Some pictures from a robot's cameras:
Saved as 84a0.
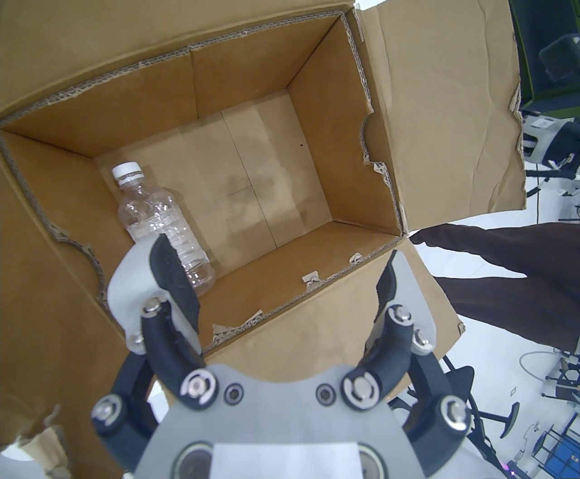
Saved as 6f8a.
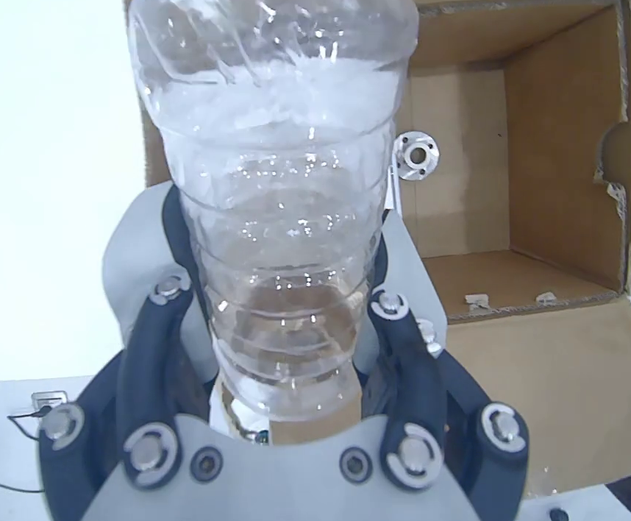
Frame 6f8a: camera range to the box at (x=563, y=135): 326 mm
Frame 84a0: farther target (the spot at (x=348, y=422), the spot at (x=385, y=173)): the spot at (x=385, y=173)
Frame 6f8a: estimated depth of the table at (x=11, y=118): 353 mm
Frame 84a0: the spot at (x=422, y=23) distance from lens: 171 mm
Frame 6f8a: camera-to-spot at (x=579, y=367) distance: 272 mm
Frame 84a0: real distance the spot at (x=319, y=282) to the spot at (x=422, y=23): 256 mm
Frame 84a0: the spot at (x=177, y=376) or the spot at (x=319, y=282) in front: the spot at (x=177, y=376)
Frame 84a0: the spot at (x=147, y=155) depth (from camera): 283 mm
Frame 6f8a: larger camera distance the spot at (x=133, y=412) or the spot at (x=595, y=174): the spot at (x=595, y=174)
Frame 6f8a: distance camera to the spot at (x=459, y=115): 401 mm
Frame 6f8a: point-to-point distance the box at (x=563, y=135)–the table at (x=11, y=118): 591 mm
